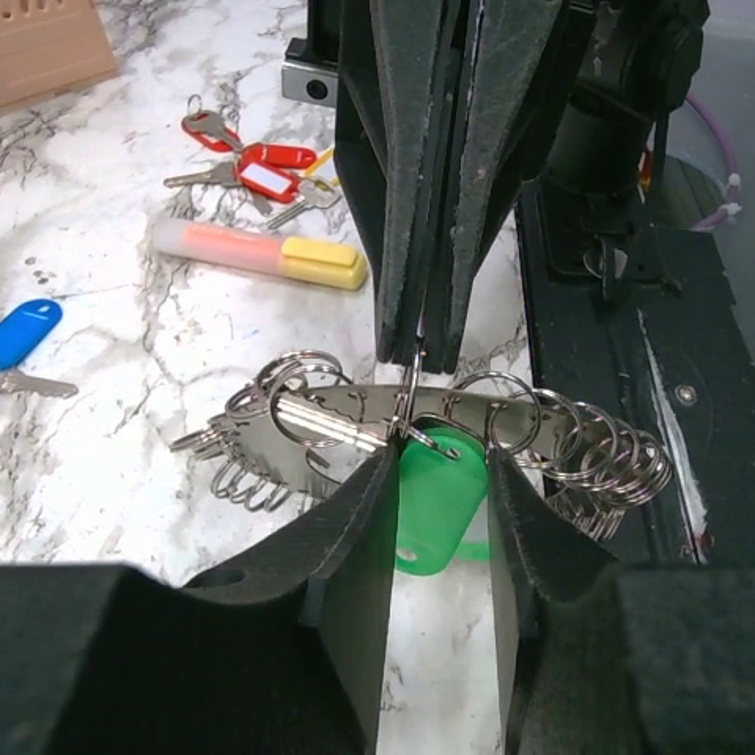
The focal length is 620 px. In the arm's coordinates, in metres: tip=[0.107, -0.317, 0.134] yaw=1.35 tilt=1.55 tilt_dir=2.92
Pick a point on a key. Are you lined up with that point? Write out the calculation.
Key: pixel (10, 381)
Going straight down, the gripper lands at: (442, 463)
Gap right in the image ~ -0.200 m
Gap up in the image ~ 0.103 m
Image right, in the arm's axes = (cos(yaw), sin(yaw)) = (cos(1.35), sin(1.35)) = (0.219, 0.976)
Image up, in the arm's axes = (-sin(yaw), cos(yaw)) = (-0.976, 0.219)
Move = gap right * image right + gap up * image up = -0.200 * (0.219, 0.976) + 0.103 * (-0.976, 0.219) = (-0.144, -0.173) m
New position = tip + move = (0.107, -0.317) + (-0.144, -0.173) = (-0.037, -0.490) m
Length of the move = sqrt((-0.144)**2 + (-0.173)**2) = 0.225 m
Lined up (within 0.02 m)? 0.225 >= 0.02, so no
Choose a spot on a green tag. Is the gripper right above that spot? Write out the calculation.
Green tag: pixel (442, 491)
Going straight down, the gripper lands at: (442, 463)
Gap right in the image ~ 0.000 m
Gap up in the image ~ -0.005 m
Image right, in the arm's axes = (cos(yaw), sin(yaw)) = (cos(1.35), sin(1.35)) = (0.219, 0.976)
Image up, in the arm's axes = (-sin(yaw), cos(yaw)) = (-0.976, 0.219)
Move = gap right * image right + gap up * image up = 0.000 * (0.219, 0.976) + (-0.005) * (-0.976, 0.219) = (0.005, -0.001) m
New position = tip + move = (0.107, -0.317) + (0.005, -0.001) = (0.112, -0.318) m
Length of the move = sqrt(0.005**2 + (-0.001)**2) = 0.005 m
Lined up (within 0.02 m)? 0.005 < 0.02, so yes
